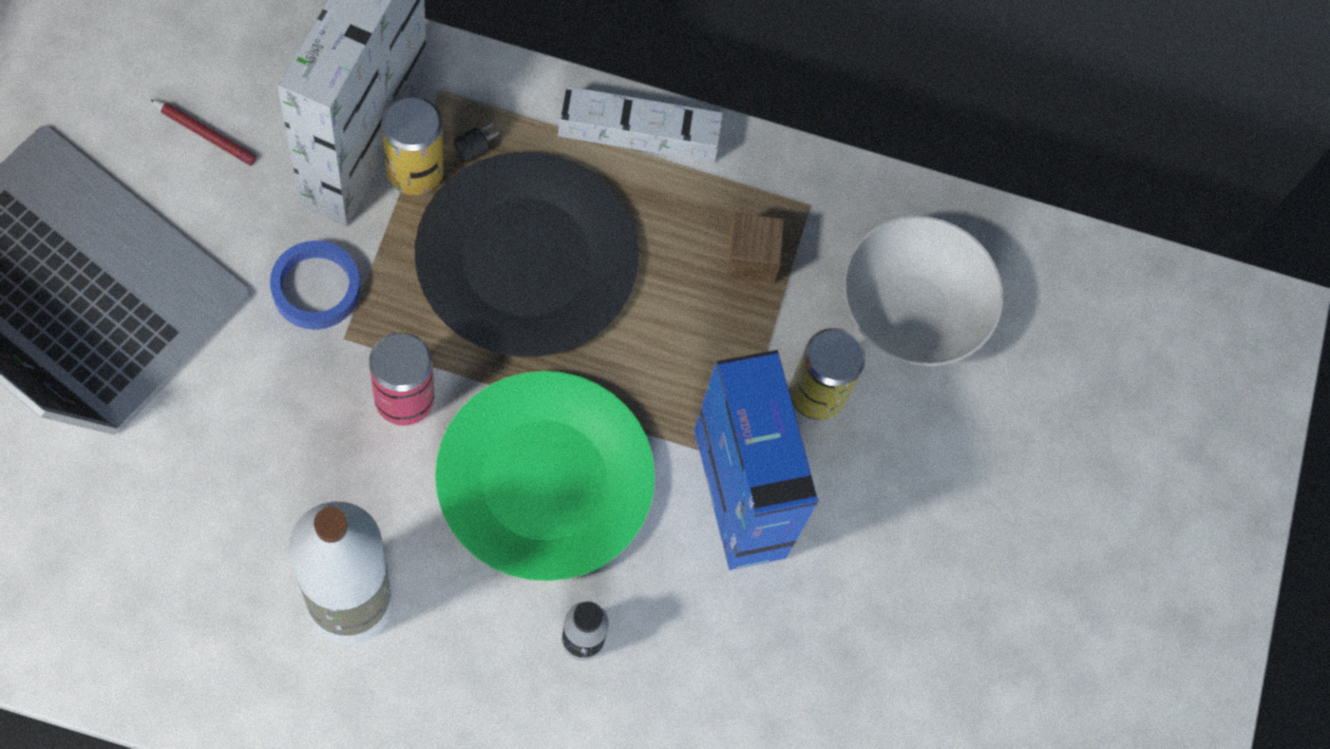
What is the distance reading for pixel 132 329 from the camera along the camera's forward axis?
217.9 centimetres

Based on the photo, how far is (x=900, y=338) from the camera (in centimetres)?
226.5

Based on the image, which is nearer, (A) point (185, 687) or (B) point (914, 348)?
(A) point (185, 687)

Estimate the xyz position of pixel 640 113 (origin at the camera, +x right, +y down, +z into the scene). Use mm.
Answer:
(-28, -301, 2292)

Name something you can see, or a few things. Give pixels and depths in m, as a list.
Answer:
- can [402, 378]: 2.071 m

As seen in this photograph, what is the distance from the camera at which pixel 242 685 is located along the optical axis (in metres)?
2.068

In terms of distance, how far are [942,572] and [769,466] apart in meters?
0.317

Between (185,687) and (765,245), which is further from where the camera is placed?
(765,245)

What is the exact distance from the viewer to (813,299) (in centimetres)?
227.8

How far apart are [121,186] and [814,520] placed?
2.829 ft

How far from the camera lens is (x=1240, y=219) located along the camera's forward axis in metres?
2.793

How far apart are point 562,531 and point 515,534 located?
0.168ft

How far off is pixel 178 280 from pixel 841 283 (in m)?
0.747

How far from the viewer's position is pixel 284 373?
7.187ft

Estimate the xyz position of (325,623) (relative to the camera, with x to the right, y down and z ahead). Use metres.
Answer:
(-0.345, 0.252, 2.018)

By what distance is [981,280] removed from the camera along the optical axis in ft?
7.453

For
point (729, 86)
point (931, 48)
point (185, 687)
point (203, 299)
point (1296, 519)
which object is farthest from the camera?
point (1296, 519)

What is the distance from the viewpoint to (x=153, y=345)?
2174 millimetres
